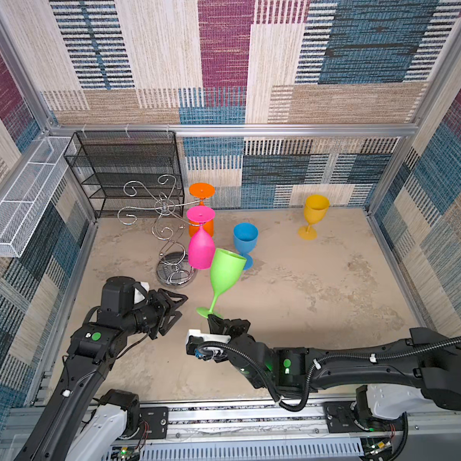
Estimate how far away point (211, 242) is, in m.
0.822
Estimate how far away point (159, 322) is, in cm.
65.3
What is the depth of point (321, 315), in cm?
94.6
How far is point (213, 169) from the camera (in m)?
1.132
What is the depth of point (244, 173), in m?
1.151
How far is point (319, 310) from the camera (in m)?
0.952
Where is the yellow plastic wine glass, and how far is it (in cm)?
(315, 209), 102.4 cm
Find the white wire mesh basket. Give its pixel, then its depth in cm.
(7, 234), 70.9 cm
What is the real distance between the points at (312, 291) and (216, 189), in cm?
55.2
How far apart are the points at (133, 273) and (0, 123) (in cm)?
57.4
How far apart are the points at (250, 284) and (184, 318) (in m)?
0.263
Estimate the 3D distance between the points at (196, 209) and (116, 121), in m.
0.440
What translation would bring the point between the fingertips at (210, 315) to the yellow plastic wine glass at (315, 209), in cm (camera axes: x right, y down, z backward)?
35.8, -29.7, -29.7
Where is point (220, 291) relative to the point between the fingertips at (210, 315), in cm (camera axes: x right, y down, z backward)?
2.5, -6.0, -1.2
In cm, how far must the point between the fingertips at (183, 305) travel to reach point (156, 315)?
10.6
